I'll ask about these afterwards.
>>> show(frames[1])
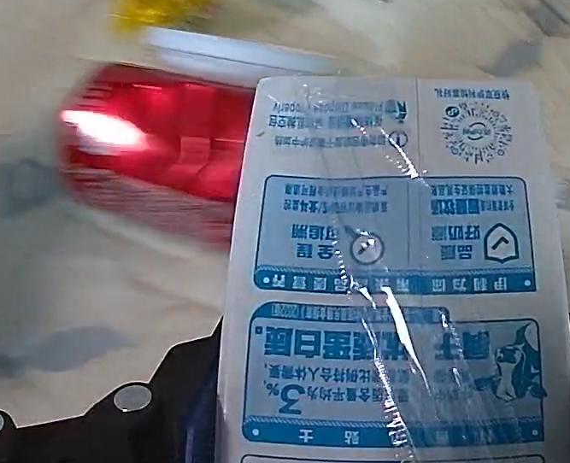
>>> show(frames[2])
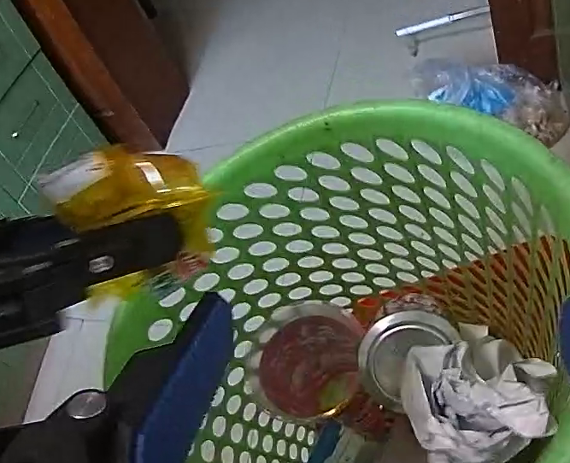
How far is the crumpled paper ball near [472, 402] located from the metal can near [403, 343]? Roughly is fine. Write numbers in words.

Seven centimetres.

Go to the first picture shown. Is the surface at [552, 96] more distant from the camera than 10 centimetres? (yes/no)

Yes.

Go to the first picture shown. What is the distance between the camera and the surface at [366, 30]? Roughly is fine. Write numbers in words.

Twenty-eight centimetres.

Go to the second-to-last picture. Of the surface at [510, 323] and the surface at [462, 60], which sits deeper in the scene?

The surface at [462, 60].

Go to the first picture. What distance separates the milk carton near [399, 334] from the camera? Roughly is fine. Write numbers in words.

Nine centimetres.

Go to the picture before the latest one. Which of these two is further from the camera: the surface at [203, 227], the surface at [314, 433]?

The surface at [203, 227].

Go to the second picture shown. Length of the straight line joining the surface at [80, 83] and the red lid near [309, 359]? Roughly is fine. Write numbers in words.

One hundred thirty-six centimetres.

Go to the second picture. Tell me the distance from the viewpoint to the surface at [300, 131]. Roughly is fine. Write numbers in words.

Thirty-three centimetres.

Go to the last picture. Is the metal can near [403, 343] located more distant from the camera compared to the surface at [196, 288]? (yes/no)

No.

